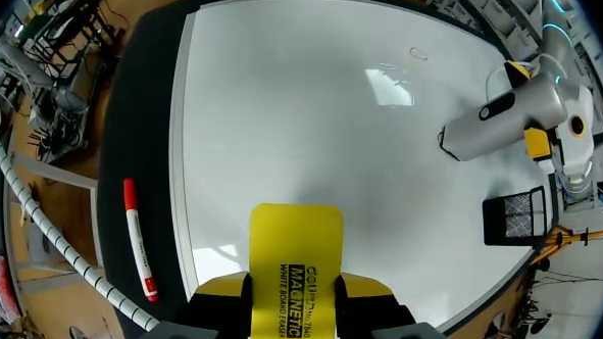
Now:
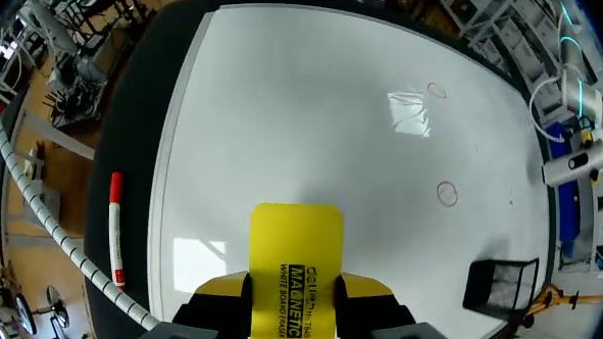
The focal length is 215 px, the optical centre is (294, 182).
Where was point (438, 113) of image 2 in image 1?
[422, 75]
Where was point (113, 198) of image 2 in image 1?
[129, 205]
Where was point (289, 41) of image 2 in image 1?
[273, 30]
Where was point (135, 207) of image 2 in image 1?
[154, 212]
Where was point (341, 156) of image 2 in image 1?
[344, 127]
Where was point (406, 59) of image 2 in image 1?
[383, 31]
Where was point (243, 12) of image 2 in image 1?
[221, 10]
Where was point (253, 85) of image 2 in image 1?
[249, 75]
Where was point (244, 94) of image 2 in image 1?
[242, 85]
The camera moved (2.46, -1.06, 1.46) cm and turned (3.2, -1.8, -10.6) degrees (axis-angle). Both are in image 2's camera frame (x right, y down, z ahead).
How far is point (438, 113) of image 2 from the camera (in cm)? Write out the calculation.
Same point in image 1: (422, 75)
Lens distortion: too large to triangulate
Depth by eye ≈ 25.5 cm
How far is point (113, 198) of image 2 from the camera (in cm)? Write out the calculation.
Same point in image 1: (129, 205)
Lens distortion: too large to triangulate
Depth by eye ≈ 18.9 cm
